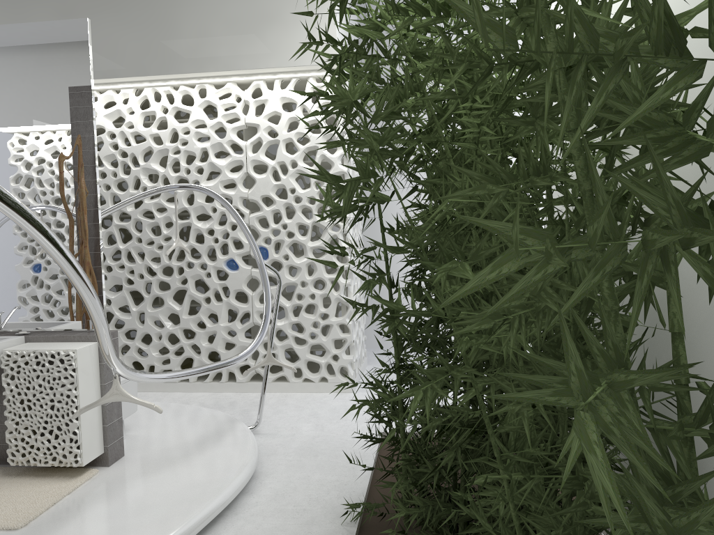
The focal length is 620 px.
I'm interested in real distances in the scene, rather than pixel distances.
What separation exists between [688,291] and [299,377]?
15.2 feet

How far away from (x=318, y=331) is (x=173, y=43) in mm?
3047

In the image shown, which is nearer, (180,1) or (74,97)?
(74,97)

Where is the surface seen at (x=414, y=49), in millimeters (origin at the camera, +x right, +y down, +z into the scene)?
(197, -748, 2121)

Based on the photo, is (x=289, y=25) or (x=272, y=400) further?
(x=272, y=400)

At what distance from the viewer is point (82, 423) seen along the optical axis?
371 centimetres

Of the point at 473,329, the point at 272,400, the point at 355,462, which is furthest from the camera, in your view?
the point at 272,400

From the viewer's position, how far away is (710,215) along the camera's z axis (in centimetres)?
79

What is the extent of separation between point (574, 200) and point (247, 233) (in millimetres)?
4207

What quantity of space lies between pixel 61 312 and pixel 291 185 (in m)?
2.65

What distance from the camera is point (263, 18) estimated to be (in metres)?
5.61

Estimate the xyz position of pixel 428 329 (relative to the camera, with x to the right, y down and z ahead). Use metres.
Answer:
(0.37, 0.32, 3.22)

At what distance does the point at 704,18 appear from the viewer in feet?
6.19

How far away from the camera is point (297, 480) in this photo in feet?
13.2

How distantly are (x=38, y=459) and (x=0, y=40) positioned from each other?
8.71ft

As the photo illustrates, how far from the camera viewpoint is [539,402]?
70 cm

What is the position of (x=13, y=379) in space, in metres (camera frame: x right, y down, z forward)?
(-2.10, 0.69, 3.79)

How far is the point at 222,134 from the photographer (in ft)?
27.8

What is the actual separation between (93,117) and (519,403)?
3722 mm

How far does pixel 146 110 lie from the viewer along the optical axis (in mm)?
6221

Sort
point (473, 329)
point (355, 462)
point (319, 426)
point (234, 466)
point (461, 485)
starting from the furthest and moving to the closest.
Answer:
point (319, 426)
point (355, 462)
point (234, 466)
point (461, 485)
point (473, 329)

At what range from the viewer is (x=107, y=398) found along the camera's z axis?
296 cm

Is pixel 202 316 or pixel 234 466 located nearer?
pixel 234 466
